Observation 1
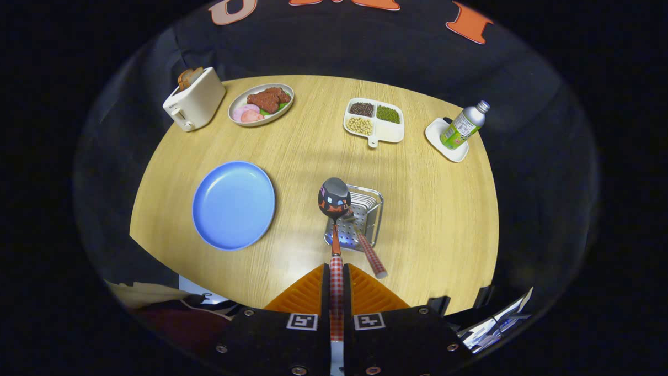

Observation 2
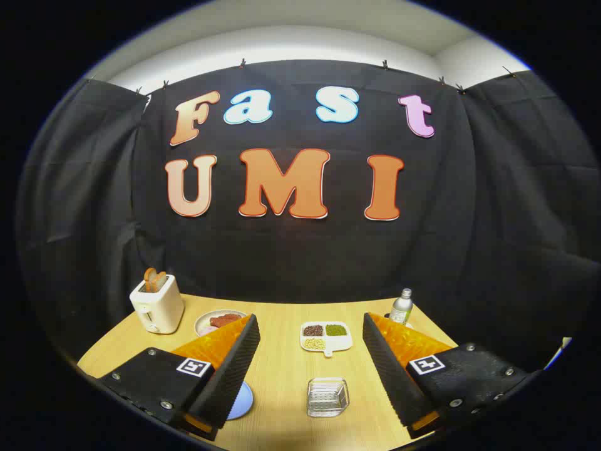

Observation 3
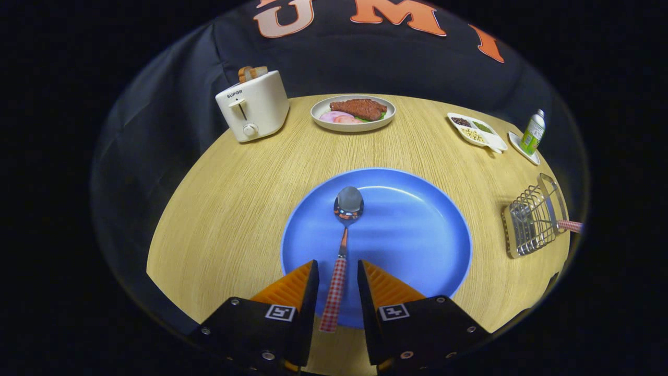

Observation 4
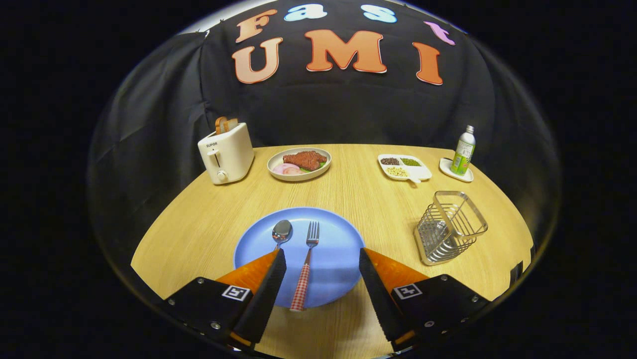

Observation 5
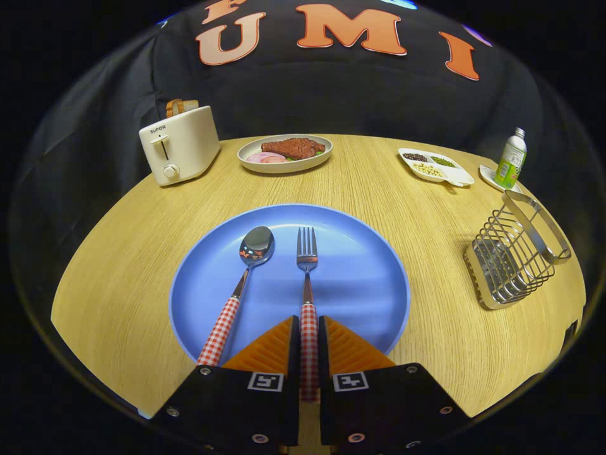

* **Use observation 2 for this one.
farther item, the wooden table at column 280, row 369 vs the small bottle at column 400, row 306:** small bottle
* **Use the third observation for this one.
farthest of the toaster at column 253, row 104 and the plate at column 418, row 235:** toaster
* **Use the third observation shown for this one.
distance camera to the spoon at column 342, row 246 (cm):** 16.7
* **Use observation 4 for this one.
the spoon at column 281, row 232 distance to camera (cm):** 26.9
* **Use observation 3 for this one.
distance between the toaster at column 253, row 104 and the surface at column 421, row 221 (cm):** 38.4
